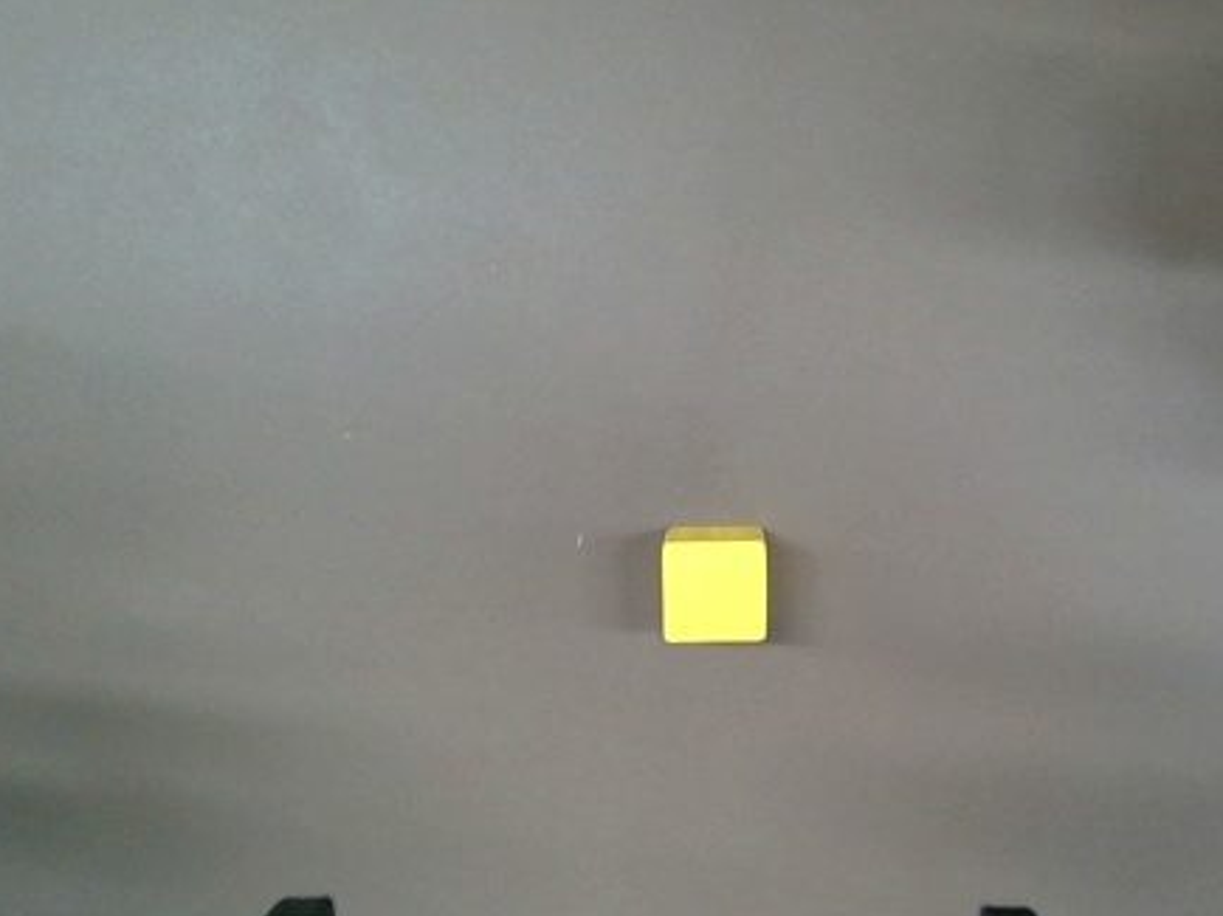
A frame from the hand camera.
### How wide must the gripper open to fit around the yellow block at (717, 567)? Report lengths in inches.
1.9 inches.

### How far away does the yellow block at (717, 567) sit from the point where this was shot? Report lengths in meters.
0.521 meters.

